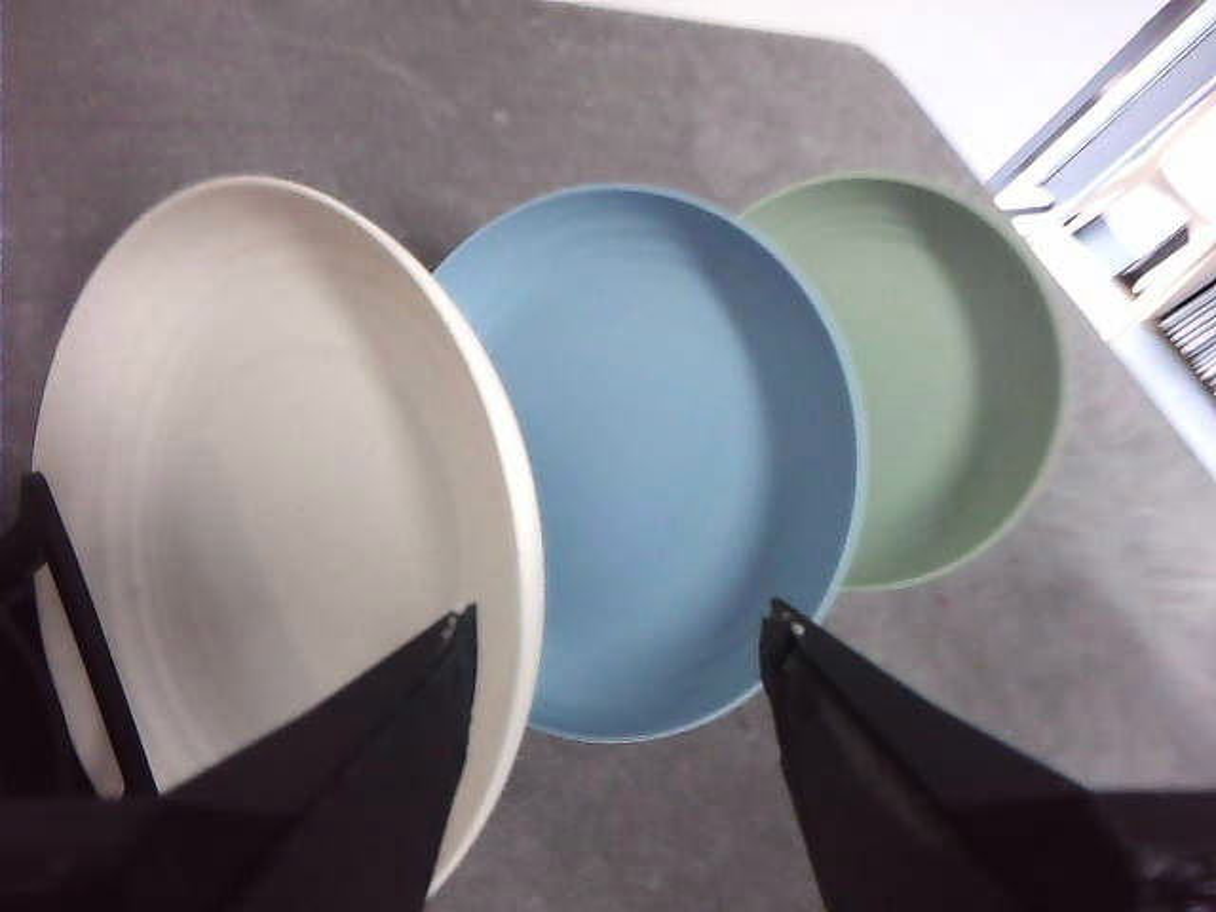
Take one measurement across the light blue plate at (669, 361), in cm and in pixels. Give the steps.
True size ≈ 19.1 cm
Edges: (614, 186), (724, 708)
Size in pixels = √((724 − 614)² + (708 − 186)²) = 533 px
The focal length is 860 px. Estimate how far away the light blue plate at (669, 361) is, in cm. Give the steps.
Depth = focal length × true size ÷ size in pixels = 860 × 19.1 ÷ 533 = 30.8 cm
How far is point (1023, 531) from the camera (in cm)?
61.9
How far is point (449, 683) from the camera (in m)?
0.11
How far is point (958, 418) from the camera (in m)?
0.41
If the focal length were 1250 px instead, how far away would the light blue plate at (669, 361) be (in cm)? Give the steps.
Depth = focal length × true size ÷ size in pixels = 1250 × 19.1 ÷ 533 = 44.8 cm
